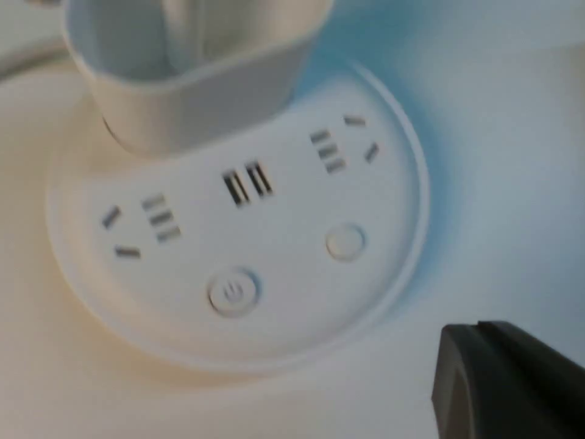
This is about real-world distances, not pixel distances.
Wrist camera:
What is the direct line distance between pixel (457, 83) and pixel (56, 184)? No need to be exact.
7 inches.
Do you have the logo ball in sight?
No.
Measure pixel (457, 416) to the power button @ (233, 292), straight line. No need to be exact.
4 inches.
Is the plain button less than 10 inches away from where the picture was taken?
Yes.
Can you tell how far pixel (334, 344) is from the camera? No need to be exact.
7 inches.
